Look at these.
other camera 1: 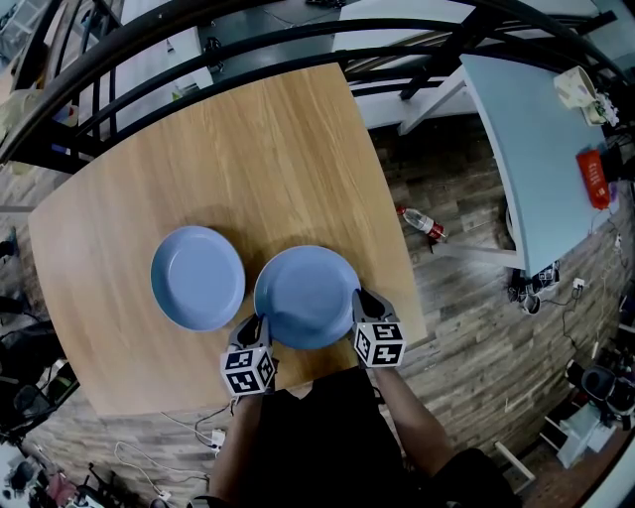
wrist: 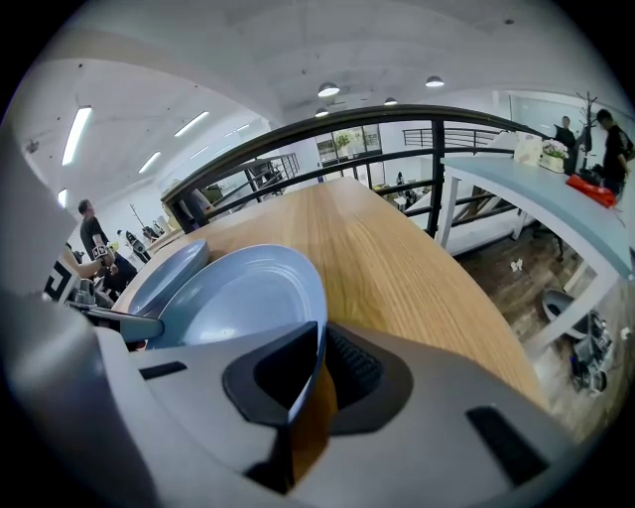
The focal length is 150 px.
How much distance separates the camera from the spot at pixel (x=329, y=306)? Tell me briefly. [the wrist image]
14 cm or so.

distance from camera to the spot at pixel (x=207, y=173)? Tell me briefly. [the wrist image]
About 56 cm from the camera.

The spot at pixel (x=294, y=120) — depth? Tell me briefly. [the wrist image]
That's 444 cm.

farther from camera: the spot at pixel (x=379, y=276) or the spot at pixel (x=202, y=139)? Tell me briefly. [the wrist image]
I think the spot at pixel (x=202, y=139).

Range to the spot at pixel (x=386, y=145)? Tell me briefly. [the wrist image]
Roughly 520 cm from the viewpoint.

